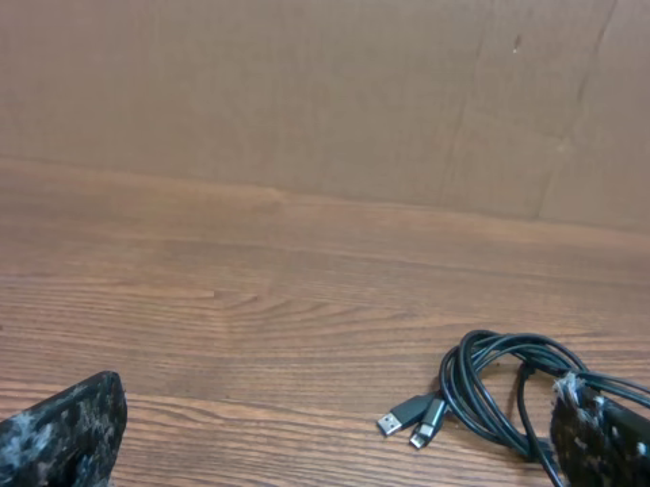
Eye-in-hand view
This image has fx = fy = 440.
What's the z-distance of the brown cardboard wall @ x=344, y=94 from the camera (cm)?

56.1 cm

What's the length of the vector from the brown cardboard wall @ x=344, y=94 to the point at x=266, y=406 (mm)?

405 mm

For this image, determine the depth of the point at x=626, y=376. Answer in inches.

13.9 in

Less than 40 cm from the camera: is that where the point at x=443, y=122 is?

no

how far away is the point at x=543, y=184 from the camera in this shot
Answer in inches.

23.7 in

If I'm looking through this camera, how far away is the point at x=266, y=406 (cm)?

29.9 cm

